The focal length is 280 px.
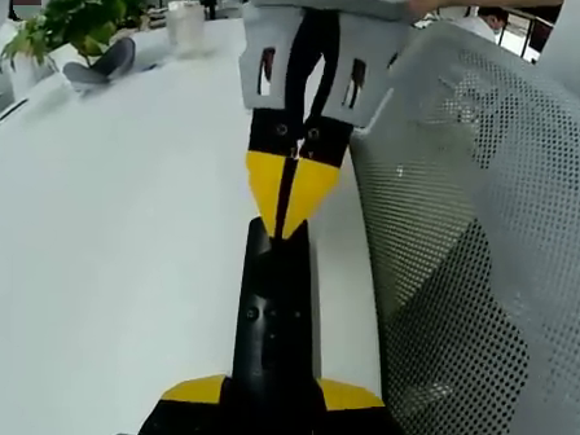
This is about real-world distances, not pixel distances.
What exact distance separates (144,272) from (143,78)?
46.0 cm

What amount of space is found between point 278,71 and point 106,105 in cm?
39.5

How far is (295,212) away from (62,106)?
58.1cm

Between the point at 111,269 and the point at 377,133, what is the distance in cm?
24.8

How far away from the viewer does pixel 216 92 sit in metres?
0.353

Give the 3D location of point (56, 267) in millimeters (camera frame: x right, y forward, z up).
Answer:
(-178, 150, -33)

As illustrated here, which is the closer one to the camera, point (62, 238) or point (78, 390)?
point (78, 390)

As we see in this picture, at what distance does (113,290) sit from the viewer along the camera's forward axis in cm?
14.4

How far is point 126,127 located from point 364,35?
1.004 feet

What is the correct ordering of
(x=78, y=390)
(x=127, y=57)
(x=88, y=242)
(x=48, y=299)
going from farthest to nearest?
1. (x=127, y=57)
2. (x=88, y=242)
3. (x=48, y=299)
4. (x=78, y=390)

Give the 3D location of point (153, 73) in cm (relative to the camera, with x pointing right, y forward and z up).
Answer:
(-27.0, 45.2, 30.3)

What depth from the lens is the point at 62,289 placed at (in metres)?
0.139

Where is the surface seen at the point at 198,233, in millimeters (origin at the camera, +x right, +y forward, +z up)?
(-62, 180, -11)

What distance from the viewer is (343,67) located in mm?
108

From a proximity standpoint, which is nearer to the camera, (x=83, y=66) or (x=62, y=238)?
(x=62, y=238)

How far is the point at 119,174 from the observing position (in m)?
0.223

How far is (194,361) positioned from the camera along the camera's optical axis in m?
0.122

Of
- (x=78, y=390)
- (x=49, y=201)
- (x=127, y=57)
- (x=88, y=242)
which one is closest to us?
(x=78, y=390)

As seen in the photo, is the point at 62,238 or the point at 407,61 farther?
the point at 407,61

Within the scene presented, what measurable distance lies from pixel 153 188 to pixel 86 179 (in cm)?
9.2

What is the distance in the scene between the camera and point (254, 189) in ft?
0.436

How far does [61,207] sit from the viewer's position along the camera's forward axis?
0.192m

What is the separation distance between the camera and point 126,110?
0.326 meters
